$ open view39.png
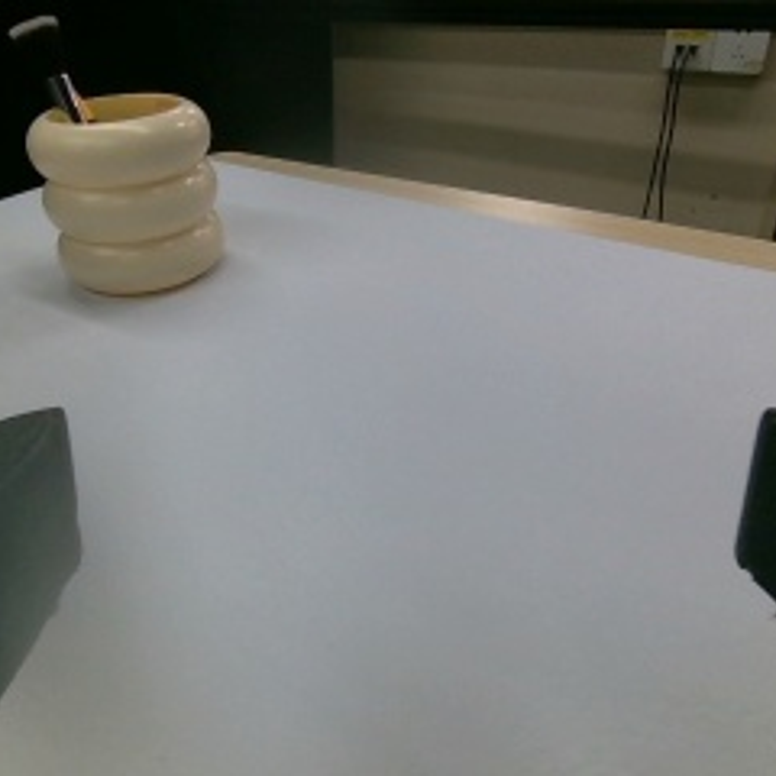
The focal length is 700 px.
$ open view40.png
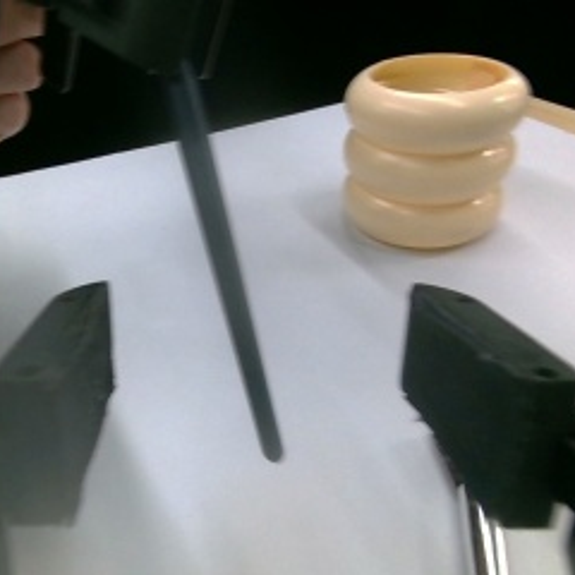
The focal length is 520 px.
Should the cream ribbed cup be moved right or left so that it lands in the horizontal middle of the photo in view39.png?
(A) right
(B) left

(A)

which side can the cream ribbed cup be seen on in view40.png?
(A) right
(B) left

(A)

